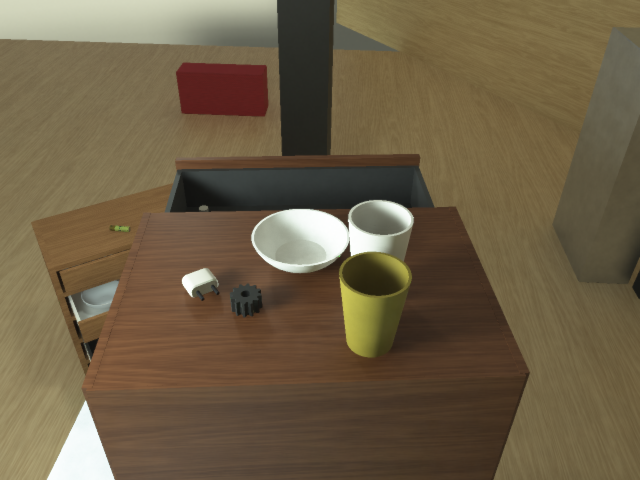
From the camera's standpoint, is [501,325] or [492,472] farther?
[492,472]

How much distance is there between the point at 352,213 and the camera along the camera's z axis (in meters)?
0.63

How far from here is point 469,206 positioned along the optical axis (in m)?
3.03

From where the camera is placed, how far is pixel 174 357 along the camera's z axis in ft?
1.97

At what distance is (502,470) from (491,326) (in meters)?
1.37

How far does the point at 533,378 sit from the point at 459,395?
5.454 feet

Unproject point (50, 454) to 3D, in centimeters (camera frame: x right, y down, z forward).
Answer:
(-86.2, 68.6, 182.5)

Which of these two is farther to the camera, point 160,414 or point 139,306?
point 139,306

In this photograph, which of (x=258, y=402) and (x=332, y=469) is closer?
(x=258, y=402)

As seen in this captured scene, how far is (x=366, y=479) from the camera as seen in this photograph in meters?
0.69

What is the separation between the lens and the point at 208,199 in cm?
101.4

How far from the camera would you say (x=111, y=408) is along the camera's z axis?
583 millimetres

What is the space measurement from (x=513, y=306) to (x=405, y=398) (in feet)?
6.41

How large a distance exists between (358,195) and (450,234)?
27.3 cm

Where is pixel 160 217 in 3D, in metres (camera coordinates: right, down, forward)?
(-0.227, -0.032, 0.812)

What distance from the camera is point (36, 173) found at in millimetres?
3262

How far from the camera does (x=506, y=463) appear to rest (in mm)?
1817

